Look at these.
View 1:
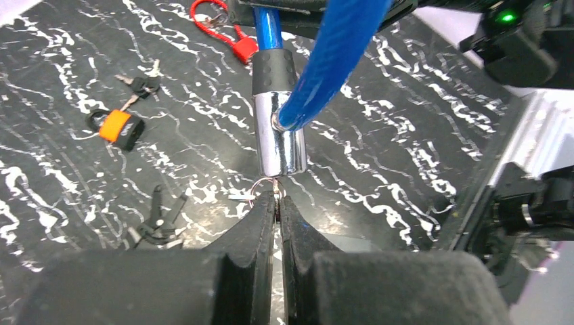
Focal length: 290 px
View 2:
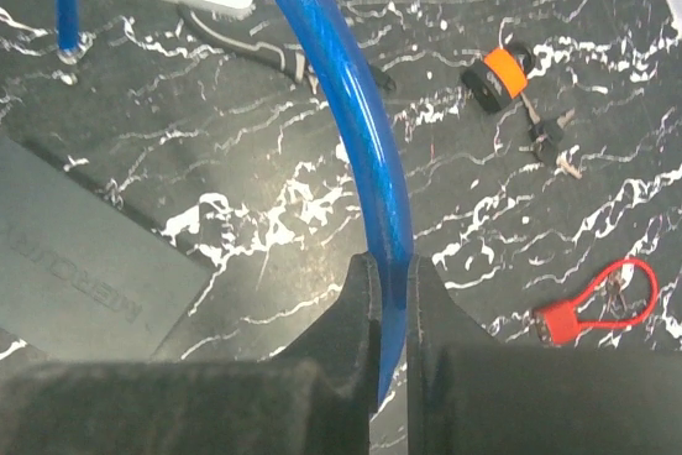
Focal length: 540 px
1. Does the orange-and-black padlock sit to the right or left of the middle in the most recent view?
right
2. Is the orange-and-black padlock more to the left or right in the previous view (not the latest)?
left
